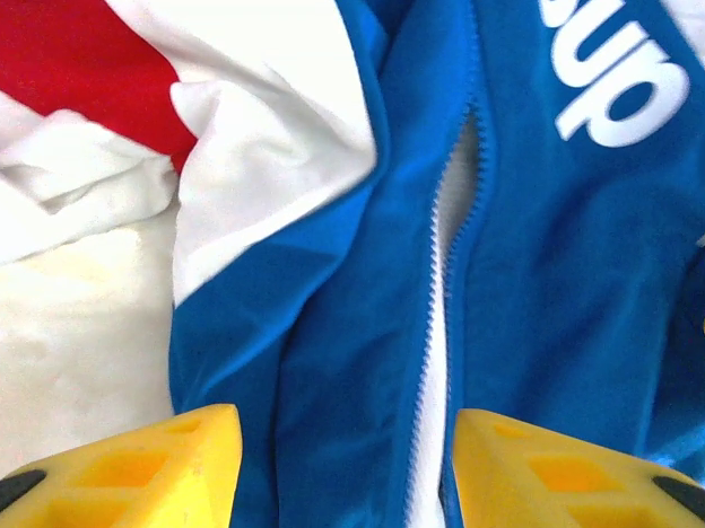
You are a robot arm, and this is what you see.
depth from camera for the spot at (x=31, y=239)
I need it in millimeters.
122mm

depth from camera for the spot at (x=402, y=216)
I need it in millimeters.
142mm

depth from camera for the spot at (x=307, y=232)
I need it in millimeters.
124mm

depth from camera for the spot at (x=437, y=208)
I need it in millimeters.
177mm

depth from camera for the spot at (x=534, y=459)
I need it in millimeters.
72mm

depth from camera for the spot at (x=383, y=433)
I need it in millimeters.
147mm

